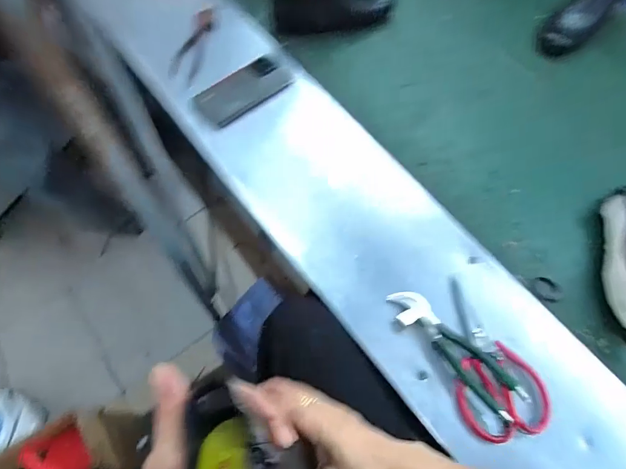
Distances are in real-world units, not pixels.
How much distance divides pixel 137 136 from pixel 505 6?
0.835 meters

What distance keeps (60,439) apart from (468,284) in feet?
2.899

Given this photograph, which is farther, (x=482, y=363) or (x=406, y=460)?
(x=482, y=363)

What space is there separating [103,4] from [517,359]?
949 mm

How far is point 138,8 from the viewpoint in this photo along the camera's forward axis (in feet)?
2.659

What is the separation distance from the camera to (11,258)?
135.6cm

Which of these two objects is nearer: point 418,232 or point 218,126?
point 418,232

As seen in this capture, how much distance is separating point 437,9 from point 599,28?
328 mm

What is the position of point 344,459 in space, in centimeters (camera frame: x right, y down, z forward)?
(2.7, 19.2, 33.9)

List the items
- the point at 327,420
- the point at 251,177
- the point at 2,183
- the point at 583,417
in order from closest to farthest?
the point at 327,420 → the point at 583,417 → the point at 251,177 → the point at 2,183

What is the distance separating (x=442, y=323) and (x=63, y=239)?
133.7 cm

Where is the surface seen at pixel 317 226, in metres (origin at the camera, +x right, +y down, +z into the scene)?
(0.007, -0.013, 0.585)

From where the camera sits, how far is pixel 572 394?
481mm

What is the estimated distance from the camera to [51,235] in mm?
1359

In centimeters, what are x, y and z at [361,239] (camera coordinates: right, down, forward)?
(7.1, 0.8, 57.8)

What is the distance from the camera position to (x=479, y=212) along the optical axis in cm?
65.7

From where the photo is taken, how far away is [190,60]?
71.8 centimetres

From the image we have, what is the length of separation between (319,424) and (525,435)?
28.0 centimetres

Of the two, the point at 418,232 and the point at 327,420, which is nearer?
the point at 327,420

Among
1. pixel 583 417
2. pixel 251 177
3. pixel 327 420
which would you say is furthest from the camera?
pixel 251 177

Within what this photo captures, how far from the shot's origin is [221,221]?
52.36 inches

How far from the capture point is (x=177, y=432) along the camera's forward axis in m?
0.254

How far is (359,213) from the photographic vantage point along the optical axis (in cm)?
59.1
